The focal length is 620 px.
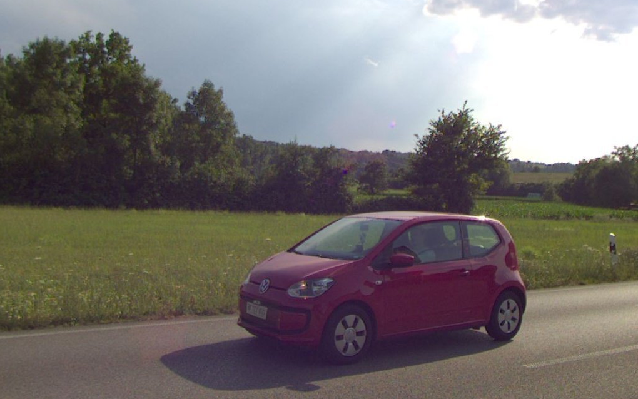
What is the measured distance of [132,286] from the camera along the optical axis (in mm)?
9377

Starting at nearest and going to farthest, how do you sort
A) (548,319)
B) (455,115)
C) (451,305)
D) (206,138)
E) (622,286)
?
(451,305)
(548,319)
(622,286)
(206,138)
(455,115)

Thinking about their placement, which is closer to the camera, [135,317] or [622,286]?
[135,317]

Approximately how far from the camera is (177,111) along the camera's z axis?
49.6 meters

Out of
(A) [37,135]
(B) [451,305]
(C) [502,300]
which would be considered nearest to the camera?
(B) [451,305]

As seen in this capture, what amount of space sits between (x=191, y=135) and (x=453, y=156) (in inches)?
862

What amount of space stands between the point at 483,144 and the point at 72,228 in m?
42.1

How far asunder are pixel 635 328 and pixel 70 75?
1764 inches

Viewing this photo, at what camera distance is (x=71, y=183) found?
3992cm

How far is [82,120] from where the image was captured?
5036 centimetres

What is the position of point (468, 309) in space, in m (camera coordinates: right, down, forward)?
(1.68, 1.20, 7.02)

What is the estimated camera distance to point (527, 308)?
770 centimetres

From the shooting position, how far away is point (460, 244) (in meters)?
7.57

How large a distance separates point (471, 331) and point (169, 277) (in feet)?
15.3

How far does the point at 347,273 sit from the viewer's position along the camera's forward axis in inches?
258

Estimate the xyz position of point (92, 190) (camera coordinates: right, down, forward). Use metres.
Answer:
(-15.08, -0.56, 40.38)

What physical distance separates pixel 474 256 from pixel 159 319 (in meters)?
3.92

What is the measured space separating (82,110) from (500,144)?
1418 inches

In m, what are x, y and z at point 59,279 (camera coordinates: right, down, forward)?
(-3.51, 1.05, 8.16)

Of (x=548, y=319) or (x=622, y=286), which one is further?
(x=622, y=286)

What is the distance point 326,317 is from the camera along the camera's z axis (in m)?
6.60

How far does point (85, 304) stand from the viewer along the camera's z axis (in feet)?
26.4
